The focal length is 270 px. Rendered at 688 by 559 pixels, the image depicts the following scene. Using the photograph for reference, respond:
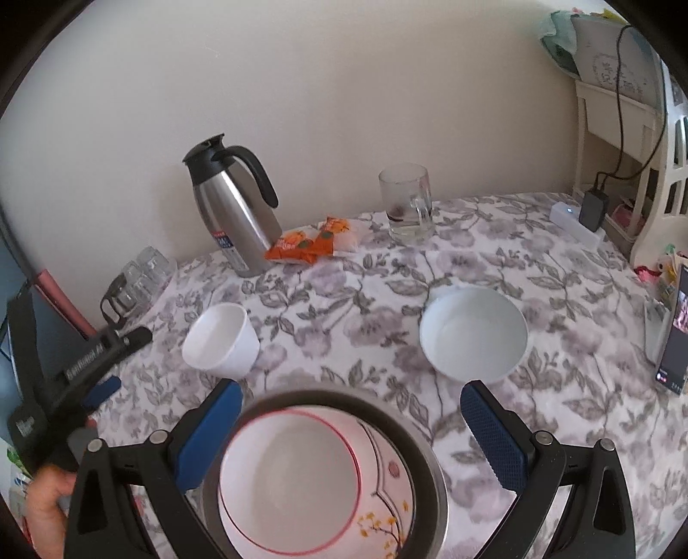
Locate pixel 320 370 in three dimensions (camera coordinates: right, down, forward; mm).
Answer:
(-36, 83, 318)

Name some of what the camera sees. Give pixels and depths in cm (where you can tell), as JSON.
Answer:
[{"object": "flower-painted plate", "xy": [387, 508], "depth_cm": 16.7}, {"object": "round white bowl", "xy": [472, 336], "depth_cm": 26.7}, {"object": "square white bowl", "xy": [222, 340], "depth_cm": 38.8}, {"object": "metal basin", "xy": [430, 465], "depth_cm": 16.5}, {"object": "glass mug", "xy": [406, 201]}, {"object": "red-rimmed bowl", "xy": [293, 477], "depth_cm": 20.2}]

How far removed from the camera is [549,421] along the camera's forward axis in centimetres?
19.3

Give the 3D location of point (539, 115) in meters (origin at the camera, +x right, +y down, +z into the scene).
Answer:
(0.396, -0.391, 0.332)

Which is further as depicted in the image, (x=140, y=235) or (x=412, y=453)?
(x=140, y=235)

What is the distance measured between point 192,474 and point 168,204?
2.334 feet

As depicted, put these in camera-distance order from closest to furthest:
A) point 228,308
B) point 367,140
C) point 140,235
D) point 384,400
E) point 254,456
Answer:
point 254,456, point 384,400, point 228,308, point 367,140, point 140,235

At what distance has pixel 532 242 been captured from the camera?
0.35 m

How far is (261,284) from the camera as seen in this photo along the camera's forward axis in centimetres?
46.5

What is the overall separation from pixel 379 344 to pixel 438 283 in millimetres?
121

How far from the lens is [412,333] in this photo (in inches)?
12.44

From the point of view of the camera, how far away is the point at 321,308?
386 millimetres

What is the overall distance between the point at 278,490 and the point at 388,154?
1.830ft

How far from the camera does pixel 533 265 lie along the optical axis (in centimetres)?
32.0

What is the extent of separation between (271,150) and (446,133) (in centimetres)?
35.3

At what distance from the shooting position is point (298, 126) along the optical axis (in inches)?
16.68

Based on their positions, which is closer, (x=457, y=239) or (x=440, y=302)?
(x=440, y=302)

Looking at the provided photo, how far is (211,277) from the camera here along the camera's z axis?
0.54m
